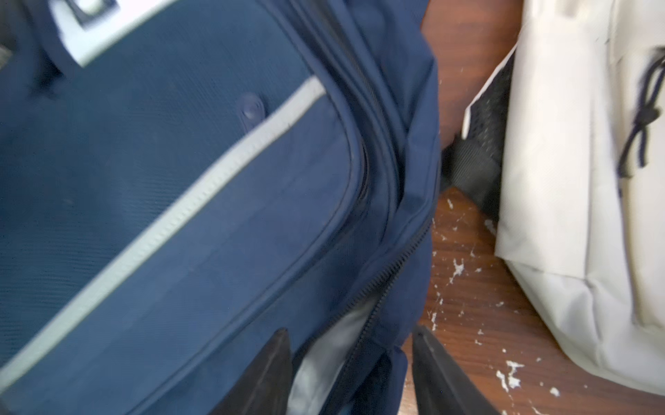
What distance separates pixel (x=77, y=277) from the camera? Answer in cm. 12.8 cm
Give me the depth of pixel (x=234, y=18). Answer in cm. 14.7 cm
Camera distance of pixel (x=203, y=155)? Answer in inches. 5.3 in
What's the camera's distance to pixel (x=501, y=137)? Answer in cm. 17.1 cm
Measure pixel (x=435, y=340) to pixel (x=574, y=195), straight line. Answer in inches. 5.7 in
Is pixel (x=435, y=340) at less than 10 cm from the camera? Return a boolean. true
